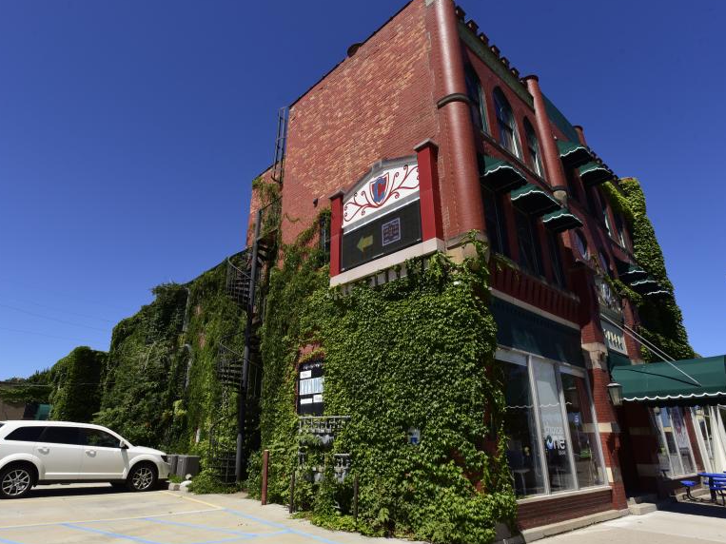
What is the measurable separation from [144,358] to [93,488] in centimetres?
965

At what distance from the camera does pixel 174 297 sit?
2351cm

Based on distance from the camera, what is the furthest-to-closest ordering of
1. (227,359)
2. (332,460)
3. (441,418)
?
(227,359) > (332,460) > (441,418)

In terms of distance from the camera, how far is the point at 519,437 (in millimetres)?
10023

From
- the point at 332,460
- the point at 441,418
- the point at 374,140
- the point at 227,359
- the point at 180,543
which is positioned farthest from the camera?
the point at 227,359

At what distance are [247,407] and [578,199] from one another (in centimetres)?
1484

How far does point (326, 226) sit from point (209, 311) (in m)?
9.62

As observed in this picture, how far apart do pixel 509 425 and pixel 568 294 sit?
17.8ft

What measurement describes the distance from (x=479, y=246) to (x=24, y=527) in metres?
10.0

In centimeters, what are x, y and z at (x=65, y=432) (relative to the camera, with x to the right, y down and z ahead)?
(-810, 435, 1181)

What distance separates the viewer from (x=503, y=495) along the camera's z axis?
829 centimetres

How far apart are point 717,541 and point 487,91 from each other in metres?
12.1

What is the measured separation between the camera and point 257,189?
70.8 ft

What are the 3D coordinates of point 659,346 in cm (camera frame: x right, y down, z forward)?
(1282, 322, 2086)

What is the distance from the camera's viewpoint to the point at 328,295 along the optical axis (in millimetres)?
11930

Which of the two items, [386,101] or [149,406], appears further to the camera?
[149,406]

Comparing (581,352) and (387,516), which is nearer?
(387,516)

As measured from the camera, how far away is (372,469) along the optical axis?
30.8 ft

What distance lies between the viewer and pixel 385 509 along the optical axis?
8.81 metres

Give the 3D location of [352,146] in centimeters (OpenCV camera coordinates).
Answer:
(-36, -397, 1425)

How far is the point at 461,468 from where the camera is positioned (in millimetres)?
8282

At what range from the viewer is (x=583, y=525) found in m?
10.6

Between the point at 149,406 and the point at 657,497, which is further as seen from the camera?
the point at 149,406
